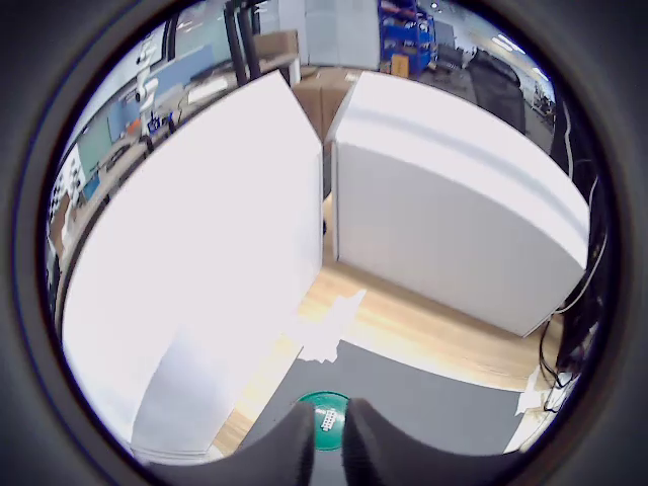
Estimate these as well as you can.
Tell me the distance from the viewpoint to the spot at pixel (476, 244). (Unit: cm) 25.2 centimetres
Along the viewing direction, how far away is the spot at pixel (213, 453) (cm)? 22.6 centimetres
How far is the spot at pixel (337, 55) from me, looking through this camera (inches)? 140.1 inches
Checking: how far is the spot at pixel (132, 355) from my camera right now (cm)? 11.3 centimetres
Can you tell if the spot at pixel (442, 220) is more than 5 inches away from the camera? yes
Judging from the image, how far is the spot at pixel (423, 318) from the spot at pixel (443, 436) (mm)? 188 millimetres
